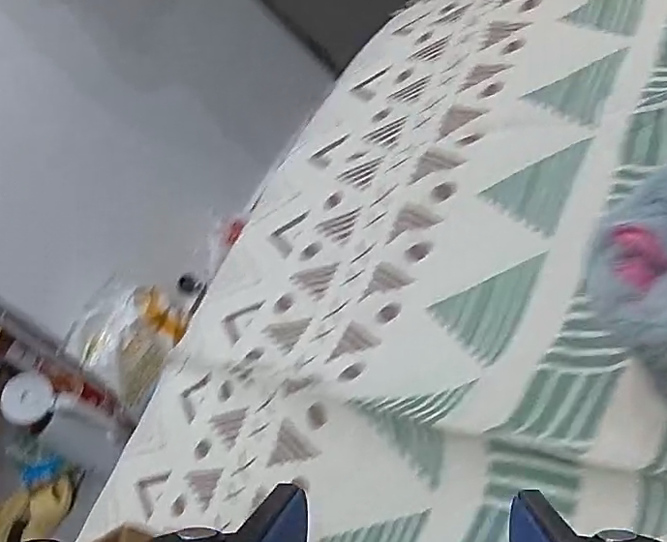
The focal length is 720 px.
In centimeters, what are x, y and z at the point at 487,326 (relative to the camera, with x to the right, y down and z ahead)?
(8.2, 2.9, 38.1)

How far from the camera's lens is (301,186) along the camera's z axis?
0.62 metres

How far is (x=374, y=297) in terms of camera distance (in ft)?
1.56

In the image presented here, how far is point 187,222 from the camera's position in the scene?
1581 millimetres

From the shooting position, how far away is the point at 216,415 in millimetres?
522

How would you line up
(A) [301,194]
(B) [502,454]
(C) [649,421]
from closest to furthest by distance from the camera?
1. (C) [649,421]
2. (B) [502,454]
3. (A) [301,194]

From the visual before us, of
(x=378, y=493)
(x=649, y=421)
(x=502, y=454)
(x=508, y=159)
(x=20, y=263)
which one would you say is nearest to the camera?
(x=649, y=421)

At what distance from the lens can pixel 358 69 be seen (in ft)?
2.34

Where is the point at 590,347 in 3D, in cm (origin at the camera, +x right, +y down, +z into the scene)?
(11.8, 3.5, 31.8)

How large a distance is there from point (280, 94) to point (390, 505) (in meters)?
1.47

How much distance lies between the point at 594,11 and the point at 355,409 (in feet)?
1.06

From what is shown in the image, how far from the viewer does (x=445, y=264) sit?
43.7cm

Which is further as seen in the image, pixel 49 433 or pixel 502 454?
pixel 49 433

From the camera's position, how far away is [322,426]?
42.1 cm

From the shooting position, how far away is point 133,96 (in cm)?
150.0

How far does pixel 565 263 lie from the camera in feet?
1.19

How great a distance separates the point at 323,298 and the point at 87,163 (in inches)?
42.72

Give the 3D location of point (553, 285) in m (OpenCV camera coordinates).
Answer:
(0.113, 0.006, 0.362)

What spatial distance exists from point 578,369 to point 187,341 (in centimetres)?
40.2

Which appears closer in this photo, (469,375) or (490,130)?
(469,375)

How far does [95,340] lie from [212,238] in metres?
0.36

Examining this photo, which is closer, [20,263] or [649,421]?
[649,421]

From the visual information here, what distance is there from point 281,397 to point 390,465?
11.6cm
